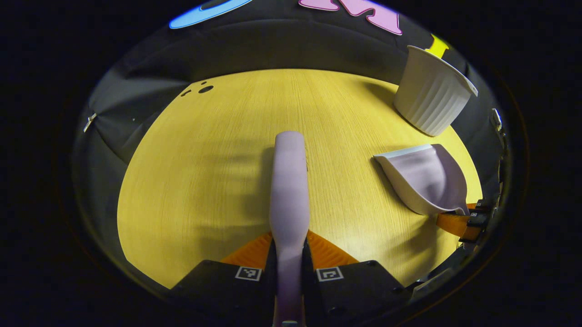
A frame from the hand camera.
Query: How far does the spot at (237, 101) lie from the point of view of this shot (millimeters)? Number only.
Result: 295
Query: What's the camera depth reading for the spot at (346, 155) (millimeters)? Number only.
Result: 210
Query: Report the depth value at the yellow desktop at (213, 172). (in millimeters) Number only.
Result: 193
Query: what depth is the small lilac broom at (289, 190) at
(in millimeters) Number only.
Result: 121
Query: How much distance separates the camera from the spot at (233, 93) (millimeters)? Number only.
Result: 318
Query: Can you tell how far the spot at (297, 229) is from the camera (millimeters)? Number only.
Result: 105
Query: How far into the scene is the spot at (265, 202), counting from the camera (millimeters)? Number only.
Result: 171
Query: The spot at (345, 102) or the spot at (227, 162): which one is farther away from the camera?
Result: spot at (345, 102)
